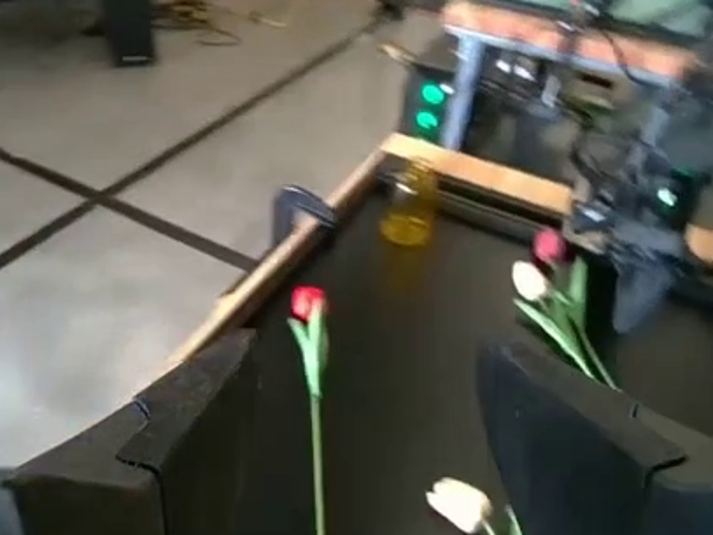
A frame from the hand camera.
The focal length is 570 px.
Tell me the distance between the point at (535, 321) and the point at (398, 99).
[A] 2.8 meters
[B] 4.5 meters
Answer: A
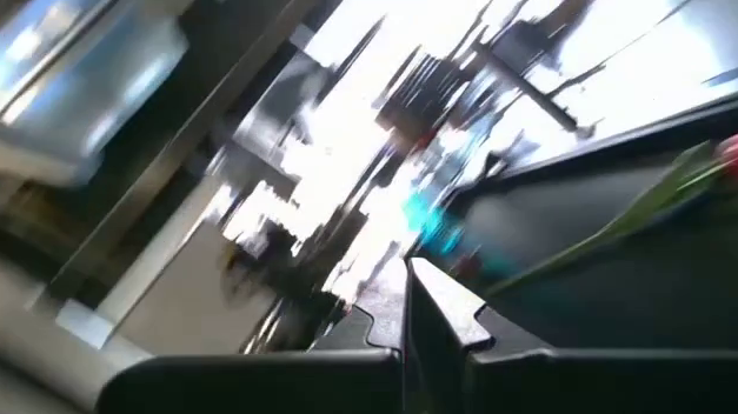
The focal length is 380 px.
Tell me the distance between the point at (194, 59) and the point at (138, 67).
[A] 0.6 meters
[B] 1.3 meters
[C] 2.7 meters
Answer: A
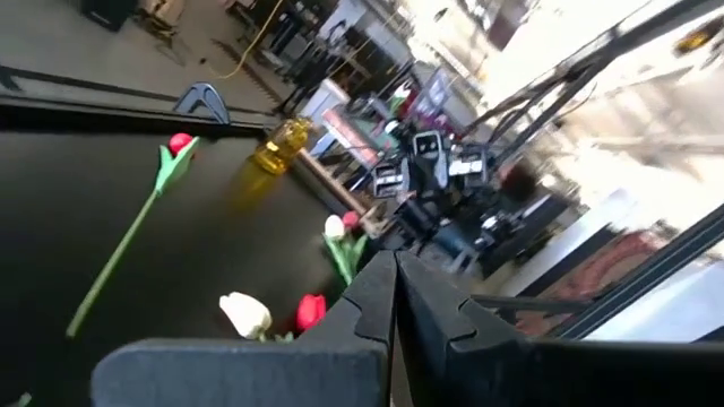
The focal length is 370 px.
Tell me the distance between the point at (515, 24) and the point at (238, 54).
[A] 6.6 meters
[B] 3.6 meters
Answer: B
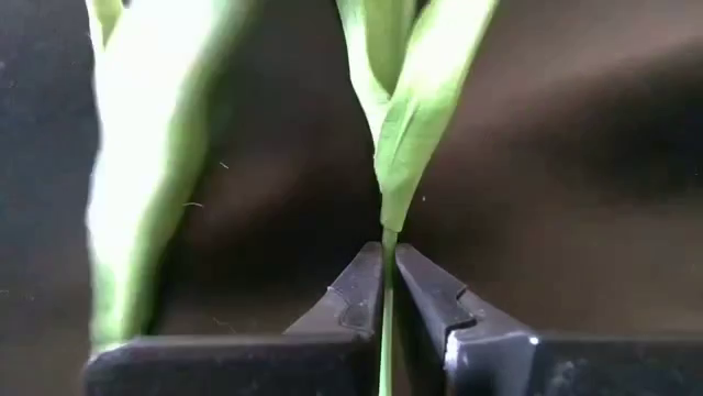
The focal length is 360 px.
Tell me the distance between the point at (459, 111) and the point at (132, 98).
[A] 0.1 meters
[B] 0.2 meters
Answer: A
